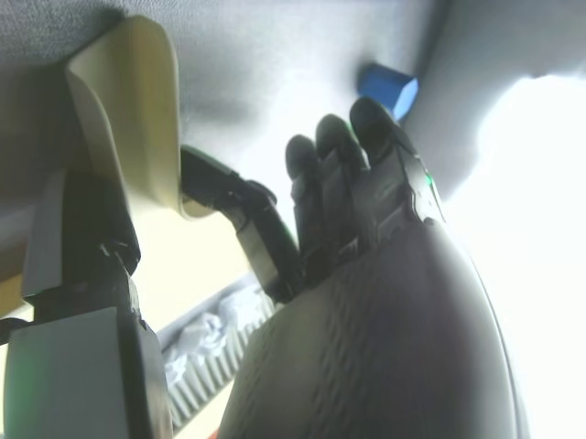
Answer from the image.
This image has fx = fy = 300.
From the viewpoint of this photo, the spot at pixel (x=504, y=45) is 26.1 cm away.
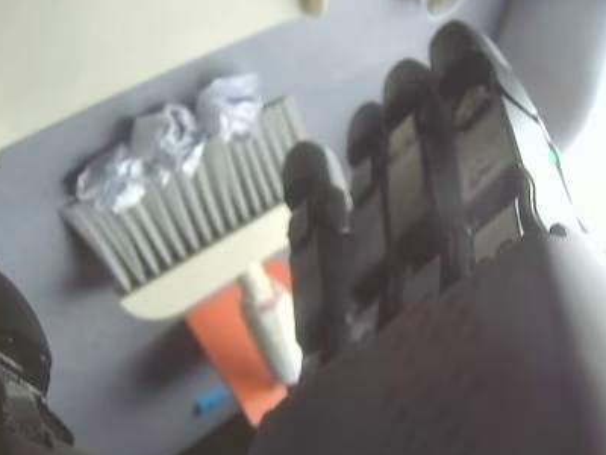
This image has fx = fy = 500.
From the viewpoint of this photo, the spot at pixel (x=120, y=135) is 27.3 cm away.
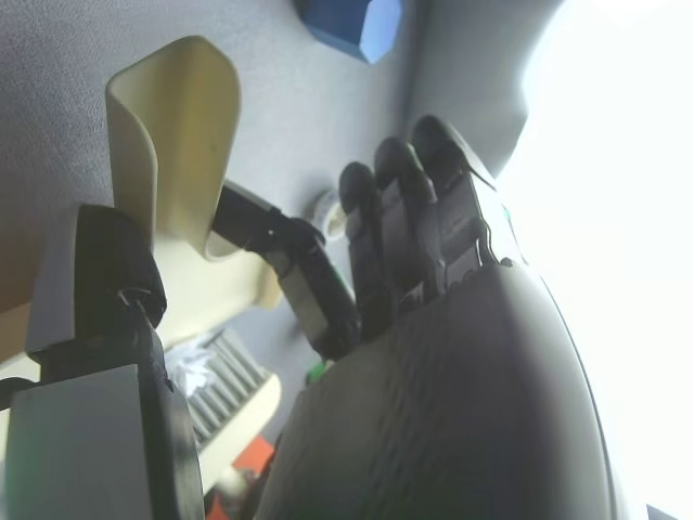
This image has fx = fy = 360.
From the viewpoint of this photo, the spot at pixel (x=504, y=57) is 24.2 cm away.
